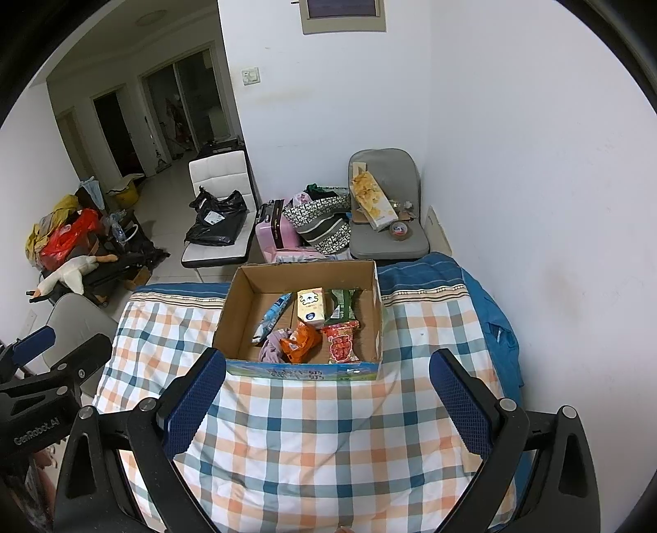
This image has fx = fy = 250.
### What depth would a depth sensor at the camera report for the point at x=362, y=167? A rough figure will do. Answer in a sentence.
Along the camera's viewing axis, the point at x=362, y=167 is 130 centimetres out.

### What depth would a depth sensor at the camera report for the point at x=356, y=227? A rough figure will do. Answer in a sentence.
Along the camera's viewing axis, the point at x=356, y=227 is 136 centimetres out.

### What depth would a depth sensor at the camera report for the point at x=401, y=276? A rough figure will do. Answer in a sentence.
Along the camera's viewing axis, the point at x=401, y=276 is 72 centimetres out.

